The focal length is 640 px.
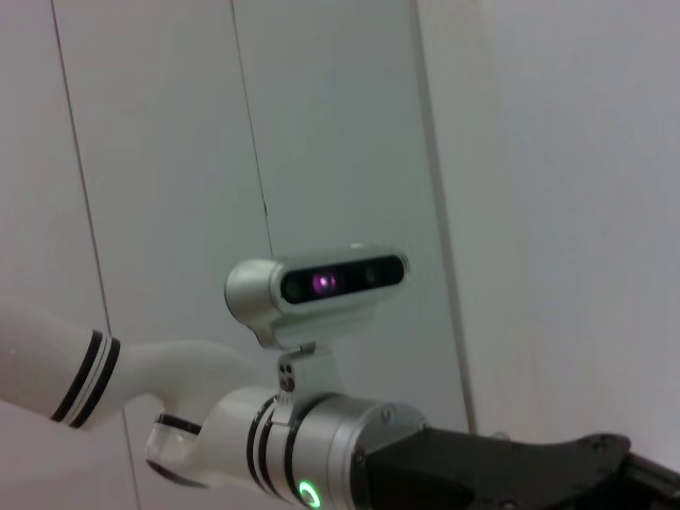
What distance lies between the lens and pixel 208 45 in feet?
3.66

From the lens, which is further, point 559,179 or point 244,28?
point 244,28

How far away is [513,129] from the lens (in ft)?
2.74

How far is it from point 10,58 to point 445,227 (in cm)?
79.5

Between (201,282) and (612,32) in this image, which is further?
(201,282)

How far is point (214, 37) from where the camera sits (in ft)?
3.66

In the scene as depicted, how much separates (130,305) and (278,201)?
32.9 centimetres

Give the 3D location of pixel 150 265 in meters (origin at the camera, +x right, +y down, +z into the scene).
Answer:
(-0.351, 0.014, 1.152)

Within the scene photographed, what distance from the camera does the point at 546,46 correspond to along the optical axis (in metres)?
0.72

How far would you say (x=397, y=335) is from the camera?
3.964ft

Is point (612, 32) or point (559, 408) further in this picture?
point (559, 408)

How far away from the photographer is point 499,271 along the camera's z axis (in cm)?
97.0

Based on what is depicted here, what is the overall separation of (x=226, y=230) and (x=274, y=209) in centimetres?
9.3

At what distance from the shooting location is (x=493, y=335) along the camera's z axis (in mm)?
1046

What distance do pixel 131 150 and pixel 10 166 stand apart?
0.652ft

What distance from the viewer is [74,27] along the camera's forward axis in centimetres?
109.1

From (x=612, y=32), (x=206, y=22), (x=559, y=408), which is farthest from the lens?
(x=206, y=22)

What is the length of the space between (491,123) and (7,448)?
103.8 centimetres

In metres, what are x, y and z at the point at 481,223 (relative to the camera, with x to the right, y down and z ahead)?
(0.210, -0.053, 1.007)

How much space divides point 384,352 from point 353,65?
1.730 feet

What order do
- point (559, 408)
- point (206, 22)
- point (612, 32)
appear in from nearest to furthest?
1. point (612, 32)
2. point (559, 408)
3. point (206, 22)

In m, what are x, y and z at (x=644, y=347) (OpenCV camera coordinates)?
(0.298, 0.091, 0.651)

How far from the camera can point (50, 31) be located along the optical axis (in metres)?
1.09
